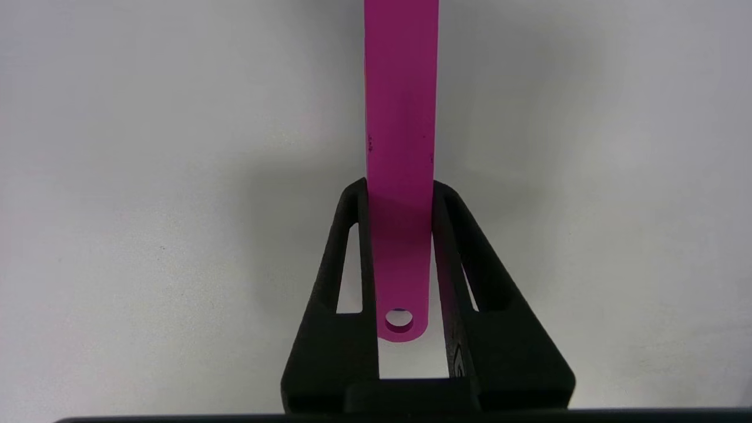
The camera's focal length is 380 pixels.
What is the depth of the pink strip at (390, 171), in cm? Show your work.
Real size ≈ 1.9 cm
Endpoints: (367, 171), (433, 171)
Size in the image = 433 − 367 = 66 px
Depth = focal length × real size ÷ size in the image = 380 × 1.9 ÷ 66 = 10.9 cm
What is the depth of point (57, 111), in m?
0.127
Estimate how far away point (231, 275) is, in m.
0.137
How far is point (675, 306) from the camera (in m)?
0.148
